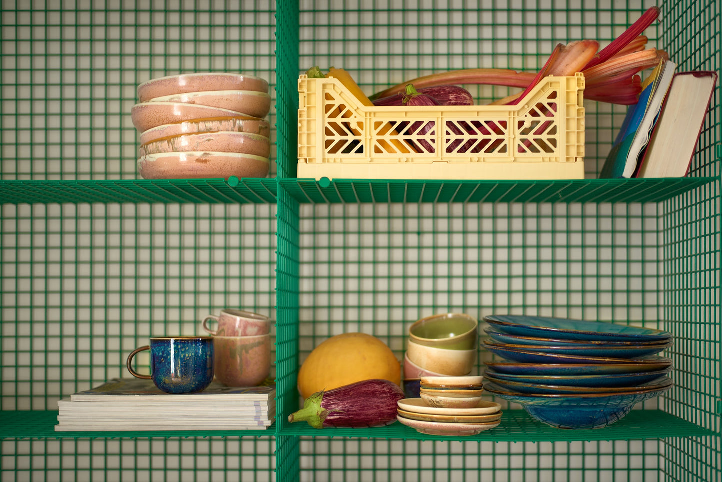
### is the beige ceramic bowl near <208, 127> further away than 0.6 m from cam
yep

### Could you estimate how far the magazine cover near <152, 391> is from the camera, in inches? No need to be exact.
Depth: 45 in.

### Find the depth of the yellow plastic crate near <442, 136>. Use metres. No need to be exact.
1.11 m or so.

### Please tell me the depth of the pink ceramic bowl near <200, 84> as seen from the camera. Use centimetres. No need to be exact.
Around 113 cm.

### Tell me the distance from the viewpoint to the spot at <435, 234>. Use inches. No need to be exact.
Somewhere near 52 in.

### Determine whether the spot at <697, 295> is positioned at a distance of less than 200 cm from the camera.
yep

